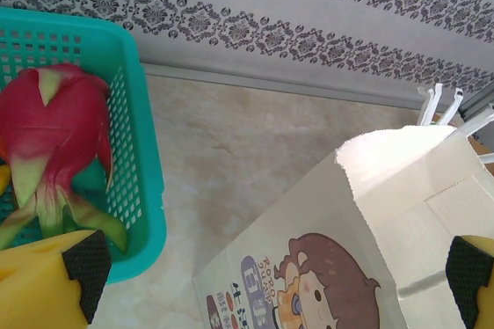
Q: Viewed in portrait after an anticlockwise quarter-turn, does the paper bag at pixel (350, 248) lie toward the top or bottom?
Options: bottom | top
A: top
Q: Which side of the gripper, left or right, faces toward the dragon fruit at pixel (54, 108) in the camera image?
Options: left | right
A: left
